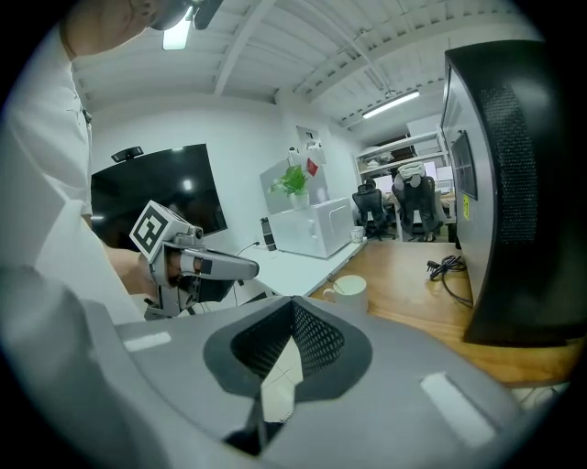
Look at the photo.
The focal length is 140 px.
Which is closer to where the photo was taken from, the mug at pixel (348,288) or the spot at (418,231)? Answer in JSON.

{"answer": "mug at pixel (348,288)"}

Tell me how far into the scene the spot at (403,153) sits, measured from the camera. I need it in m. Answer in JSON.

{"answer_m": 3.033}

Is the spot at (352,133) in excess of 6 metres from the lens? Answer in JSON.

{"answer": false}

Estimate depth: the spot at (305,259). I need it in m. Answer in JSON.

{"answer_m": 0.712}

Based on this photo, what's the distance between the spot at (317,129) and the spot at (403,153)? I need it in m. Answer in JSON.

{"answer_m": 2.938}

